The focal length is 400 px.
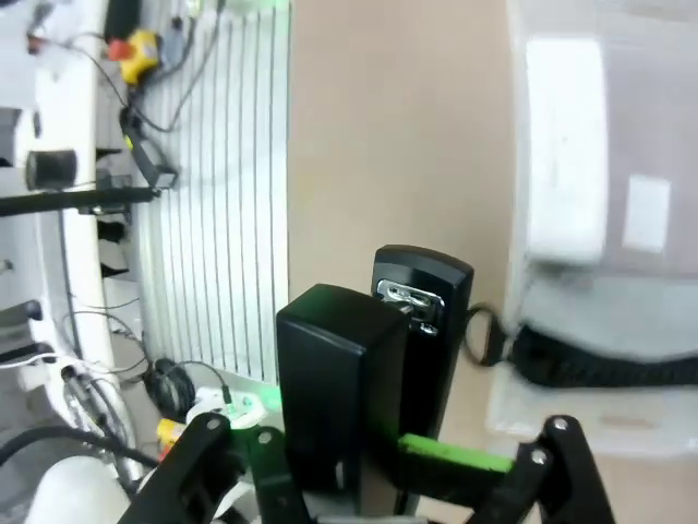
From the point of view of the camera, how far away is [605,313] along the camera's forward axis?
0.814 feet

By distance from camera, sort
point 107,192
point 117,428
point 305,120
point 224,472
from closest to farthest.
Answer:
point 224,472 → point 305,120 → point 107,192 → point 117,428

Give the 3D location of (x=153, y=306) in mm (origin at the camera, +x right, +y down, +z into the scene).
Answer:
(-376, 63, 730)

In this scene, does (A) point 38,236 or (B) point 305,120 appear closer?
(B) point 305,120

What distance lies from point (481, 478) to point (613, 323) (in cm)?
22.3

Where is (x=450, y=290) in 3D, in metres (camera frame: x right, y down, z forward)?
(0.030, 0.005, 0.108)

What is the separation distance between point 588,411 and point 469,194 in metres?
0.20

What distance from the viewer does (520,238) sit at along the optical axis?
277 mm

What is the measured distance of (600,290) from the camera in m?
0.25

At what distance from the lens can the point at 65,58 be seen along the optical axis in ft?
2.02

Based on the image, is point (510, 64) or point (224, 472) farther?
point (510, 64)

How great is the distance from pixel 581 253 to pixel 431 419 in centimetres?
14.4

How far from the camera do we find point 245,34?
0.51 meters

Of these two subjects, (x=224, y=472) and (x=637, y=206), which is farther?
(x=637, y=206)

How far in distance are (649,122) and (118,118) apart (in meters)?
0.82

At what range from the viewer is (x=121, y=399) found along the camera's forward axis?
28.24 inches

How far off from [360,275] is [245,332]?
1.103 feet

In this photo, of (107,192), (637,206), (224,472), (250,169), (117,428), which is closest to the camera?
(224,472)

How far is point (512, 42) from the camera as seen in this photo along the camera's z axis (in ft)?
0.81

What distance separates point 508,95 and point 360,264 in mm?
197

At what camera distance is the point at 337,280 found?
15.16 inches

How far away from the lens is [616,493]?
254 mm

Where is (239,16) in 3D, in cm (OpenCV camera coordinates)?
(-15.8, -39.4, 50.8)
